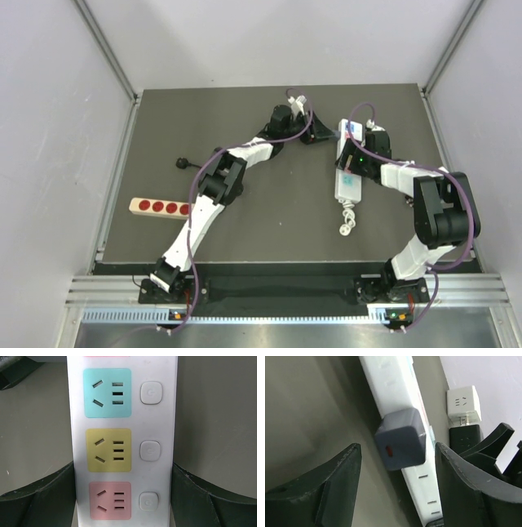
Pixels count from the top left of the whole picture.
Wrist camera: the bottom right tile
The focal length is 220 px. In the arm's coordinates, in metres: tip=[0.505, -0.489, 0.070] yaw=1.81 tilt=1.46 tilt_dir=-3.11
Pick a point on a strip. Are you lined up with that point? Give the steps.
Strip: pixel (384, 367)
Spot straight below the gripper: (397, 447)
Offset right in the image ~ -0.020 m
Offset up in the image ~ 0.052 m
Image right, in the arm's axes = (cos(yaw), sin(yaw)) = (cos(1.81), sin(1.81)) = (-0.237, 0.972)
Image up, in the arm's axes = (-sin(yaw), cos(yaw)) = (-0.972, -0.237)
Move = offset right * image right + offset up * image up = -0.020 * (-0.237, 0.972) + 0.052 * (-0.972, -0.237) = (-0.046, -0.032) m
Target = tip + move = (0.505, -0.489) + (-0.046, -0.032) = (0.459, -0.521) m
Distance to move = sqrt((-0.046)**2 + (-0.032)**2) = 0.056 m
Lined up (within 0.02 m)? 0.056 >= 0.02, so no
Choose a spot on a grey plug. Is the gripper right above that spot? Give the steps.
Grey plug: pixel (401, 438)
Spot straight below the gripper: (397, 447)
Offset right in the image ~ -0.009 m
Offset up in the image ~ 0.001 m
Image right, in the arm's axes = (cos(yaw), sin(yaw)) = (cos(1.81), sin(1.81)) = (-0.237, 0.972)
Image up, in the arm's axes = (-sin(yaw), cos(yaw)) = (-0.972, -0.237)
Move = offset right * image right + offset up * image up = -0.009 * (-0.237, 0.972) + 0.001 * (-0.972, -0.237) = (0.001, -0.009) m
Target = tip + move = (0.505, -0.489) + (0.001, -0.009) = (0.506, -0.498) m
Distance to move = sqrt(0.001**2 + (-0.009)**2) = 0.009 m
Lined up (within 0.02 m)? 0.009 < 0.02, so yes
